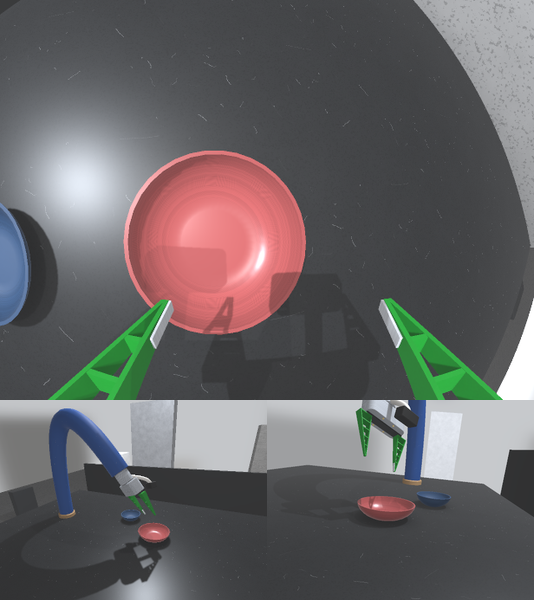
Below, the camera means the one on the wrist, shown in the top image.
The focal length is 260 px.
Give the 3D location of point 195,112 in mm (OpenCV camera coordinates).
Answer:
(-64, -78, 217)

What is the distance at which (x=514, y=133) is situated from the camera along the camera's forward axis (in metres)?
0.43

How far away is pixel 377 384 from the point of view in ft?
0.81

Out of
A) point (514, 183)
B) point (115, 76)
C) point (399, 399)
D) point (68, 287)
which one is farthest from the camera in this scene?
point (514, 183)

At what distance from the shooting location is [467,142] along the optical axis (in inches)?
15.05

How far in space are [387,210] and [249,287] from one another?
18.1cm

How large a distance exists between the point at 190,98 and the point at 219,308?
0.599 ft

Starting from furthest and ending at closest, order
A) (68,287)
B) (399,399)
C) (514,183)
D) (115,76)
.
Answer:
(514,183), (399,399), (115,76), (68,287)

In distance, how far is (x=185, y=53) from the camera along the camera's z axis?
0.721 feet

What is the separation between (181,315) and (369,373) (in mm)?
236

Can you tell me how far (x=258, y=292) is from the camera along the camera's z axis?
0.658ft

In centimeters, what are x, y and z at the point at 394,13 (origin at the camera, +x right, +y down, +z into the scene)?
(24.4, -36.0, 36.7)

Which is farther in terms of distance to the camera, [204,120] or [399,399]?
[399,399]

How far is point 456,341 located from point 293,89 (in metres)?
0.47

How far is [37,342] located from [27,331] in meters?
0.01

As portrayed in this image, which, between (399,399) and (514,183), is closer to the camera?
(399,399)

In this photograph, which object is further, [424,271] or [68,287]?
[424,271]

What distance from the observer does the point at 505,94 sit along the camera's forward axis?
394 millimetres

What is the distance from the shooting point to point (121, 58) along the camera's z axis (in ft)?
0.65

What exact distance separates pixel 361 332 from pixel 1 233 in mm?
370

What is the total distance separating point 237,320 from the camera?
0.18 metres

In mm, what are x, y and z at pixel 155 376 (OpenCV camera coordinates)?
(-96, 153, 173)

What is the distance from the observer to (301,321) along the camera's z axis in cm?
22.5
